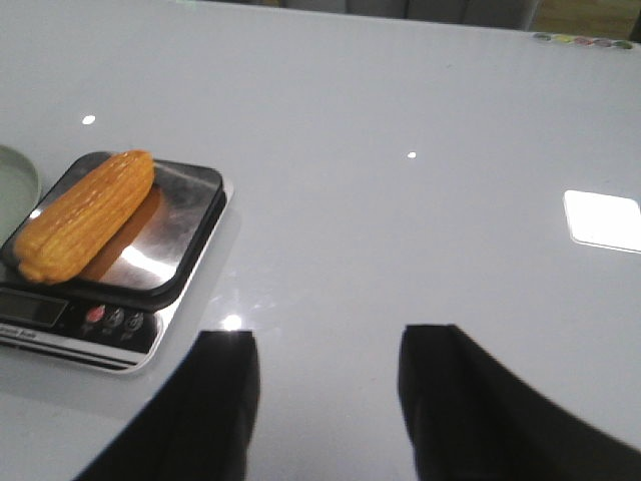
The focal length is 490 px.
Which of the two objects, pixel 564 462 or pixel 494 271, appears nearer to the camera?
pixel 564 462

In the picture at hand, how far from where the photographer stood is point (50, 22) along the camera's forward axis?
28.53 inches

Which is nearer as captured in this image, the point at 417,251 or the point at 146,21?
the point at 417,251

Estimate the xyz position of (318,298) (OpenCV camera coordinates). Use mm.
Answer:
(1, 55, 391)

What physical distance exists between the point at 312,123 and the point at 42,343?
34.7 cm

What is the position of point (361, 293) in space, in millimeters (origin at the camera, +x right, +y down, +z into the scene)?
(35, 51, 395)

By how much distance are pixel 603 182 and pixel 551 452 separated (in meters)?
0.502

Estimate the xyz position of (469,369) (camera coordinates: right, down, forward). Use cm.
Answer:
(3.0, 2.8, 9.7)

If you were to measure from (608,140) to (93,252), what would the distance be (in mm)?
530

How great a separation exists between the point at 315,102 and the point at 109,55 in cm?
29.2

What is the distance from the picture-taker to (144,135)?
1.747 feet

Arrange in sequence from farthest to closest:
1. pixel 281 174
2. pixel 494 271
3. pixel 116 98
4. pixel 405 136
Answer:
pixel 116 98
pixel 405 136
pixel 281 174
pixel 494 271

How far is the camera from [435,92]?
610mm

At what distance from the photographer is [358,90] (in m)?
0.609

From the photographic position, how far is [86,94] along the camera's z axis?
1.931 ft

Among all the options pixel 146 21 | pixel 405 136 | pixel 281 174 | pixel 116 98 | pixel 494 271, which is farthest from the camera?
pixel 146 21

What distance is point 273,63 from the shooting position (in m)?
0.651

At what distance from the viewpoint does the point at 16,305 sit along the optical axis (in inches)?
13.90

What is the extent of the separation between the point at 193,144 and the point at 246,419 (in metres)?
0.462

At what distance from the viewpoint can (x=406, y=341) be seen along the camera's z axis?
0.354 ft

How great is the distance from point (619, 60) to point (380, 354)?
0.580 meters

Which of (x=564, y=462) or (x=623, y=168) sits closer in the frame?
(x=564, y=462)

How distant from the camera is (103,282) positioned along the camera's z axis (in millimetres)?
352
